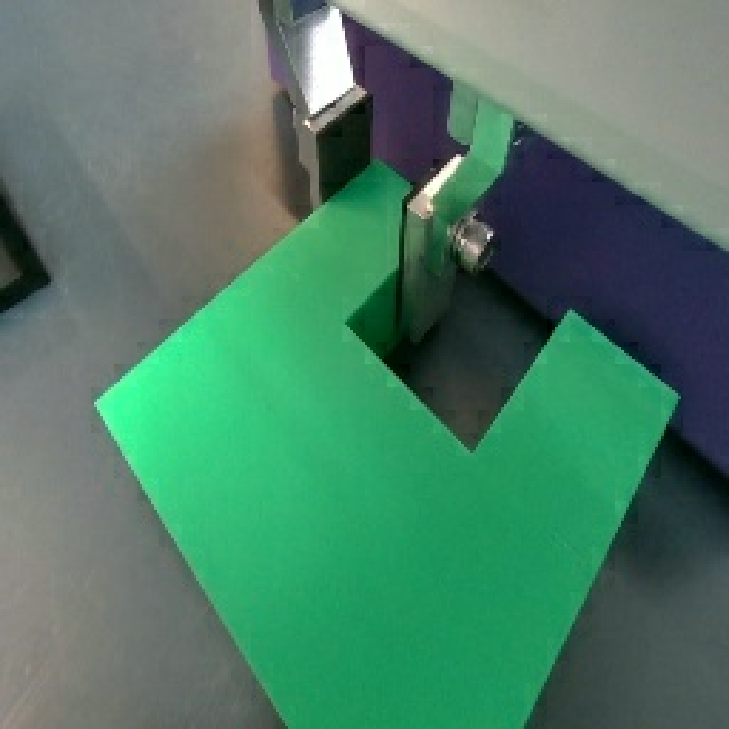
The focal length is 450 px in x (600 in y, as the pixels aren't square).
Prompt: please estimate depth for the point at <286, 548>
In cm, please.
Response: It's 9.6 centimeters away.

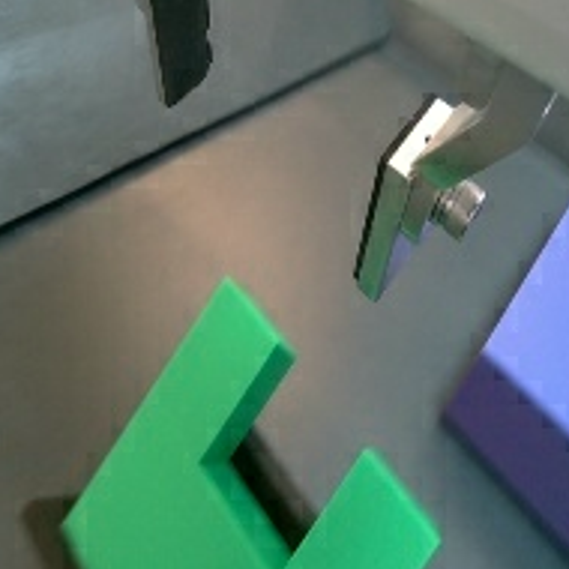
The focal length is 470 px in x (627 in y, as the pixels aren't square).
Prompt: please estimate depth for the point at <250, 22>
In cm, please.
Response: It's 40.9 centimeters away.

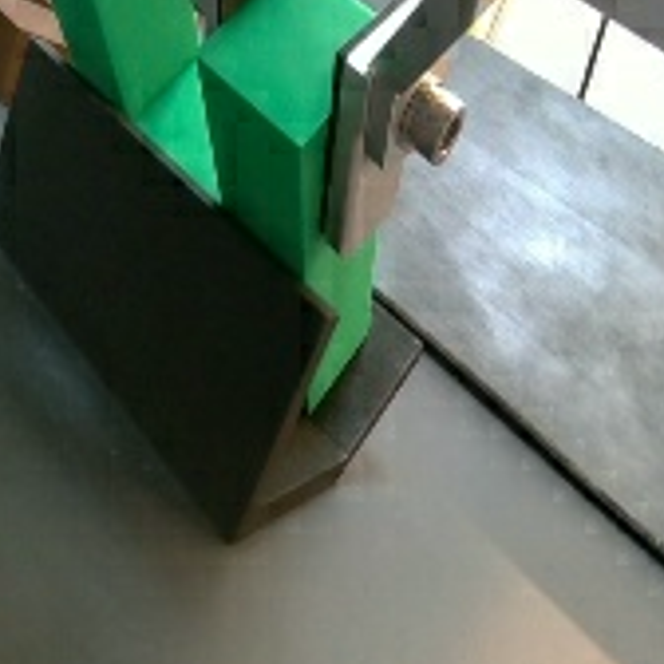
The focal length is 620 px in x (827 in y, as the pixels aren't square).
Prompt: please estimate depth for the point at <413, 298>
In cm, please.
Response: It's 37.5 centimeters away.

